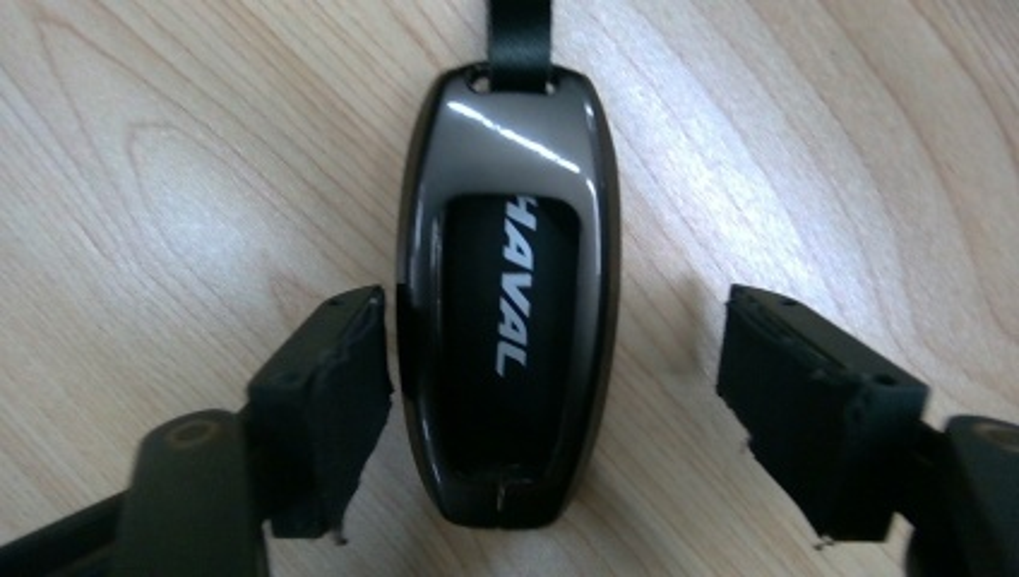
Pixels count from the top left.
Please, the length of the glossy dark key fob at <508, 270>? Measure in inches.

3.2in

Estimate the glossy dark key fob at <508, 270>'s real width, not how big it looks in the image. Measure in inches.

1.5in

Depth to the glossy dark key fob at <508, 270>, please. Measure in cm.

10.1cm

